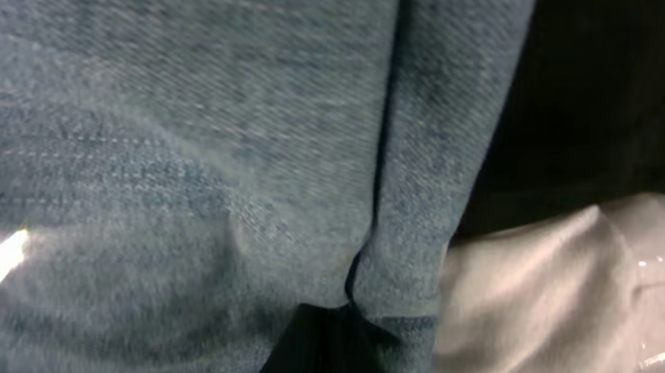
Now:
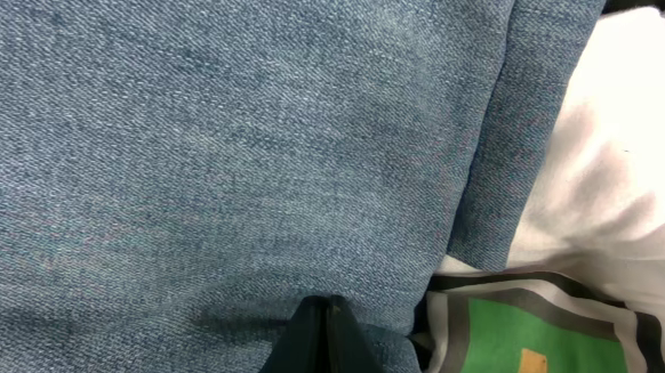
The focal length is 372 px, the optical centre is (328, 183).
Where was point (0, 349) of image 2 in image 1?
out of view
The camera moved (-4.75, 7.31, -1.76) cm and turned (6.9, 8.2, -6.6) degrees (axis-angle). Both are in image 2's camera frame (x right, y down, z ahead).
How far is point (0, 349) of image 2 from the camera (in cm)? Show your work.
Same point in image 1: out of view, so can't triangulate
Estimated depth: about 7.0 cm
